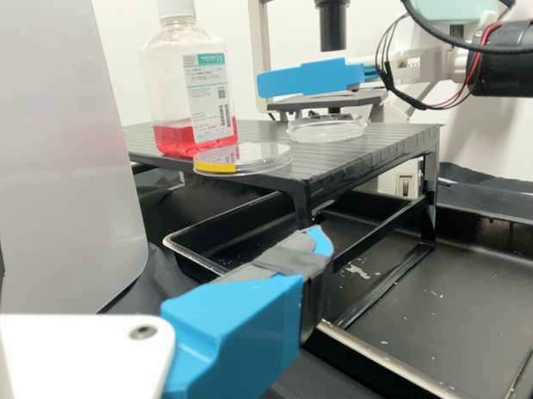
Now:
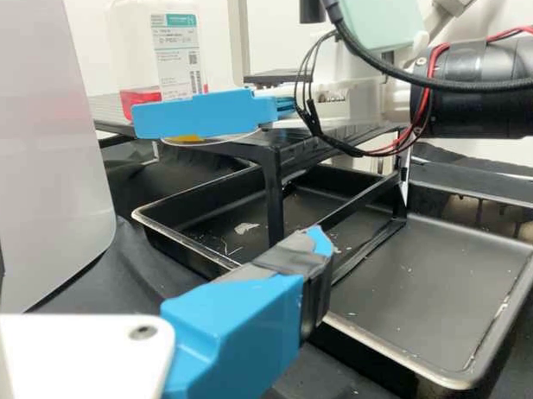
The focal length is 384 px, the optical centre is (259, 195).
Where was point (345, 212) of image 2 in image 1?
[374, 237]
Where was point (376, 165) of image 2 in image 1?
[401, 188]
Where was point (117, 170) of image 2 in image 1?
[146, 196]
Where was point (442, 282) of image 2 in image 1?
[475, 309]
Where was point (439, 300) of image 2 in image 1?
[473, 328]
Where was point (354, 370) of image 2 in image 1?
out of view
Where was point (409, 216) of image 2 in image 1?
[437, 240]
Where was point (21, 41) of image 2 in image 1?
[65, 84]
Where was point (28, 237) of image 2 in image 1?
[69, 266]
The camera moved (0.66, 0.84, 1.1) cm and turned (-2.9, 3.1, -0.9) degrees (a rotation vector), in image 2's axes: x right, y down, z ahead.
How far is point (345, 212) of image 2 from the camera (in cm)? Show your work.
Match in image 1: (374, 237)
Lens distortion: small
Without the rotation = (374, 237) rotated by (2.9, -3.1, 0.9) degrees = (351, 219)
Disparity in y = 219 − 212 = 7 px, too small to triangulate
Depth ≈ 37.3 cm
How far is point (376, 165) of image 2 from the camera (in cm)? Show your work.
Match in image 1: (401, 188)
Lens distortion: small
Without the rotation = (401, 188) rotated by (2.9, -3.1, 0.9) degrees = (378, 171)
Disparity in y = 171 − 165 = 6 px, too small to triangulate
Depth ≈ 65.2 cm
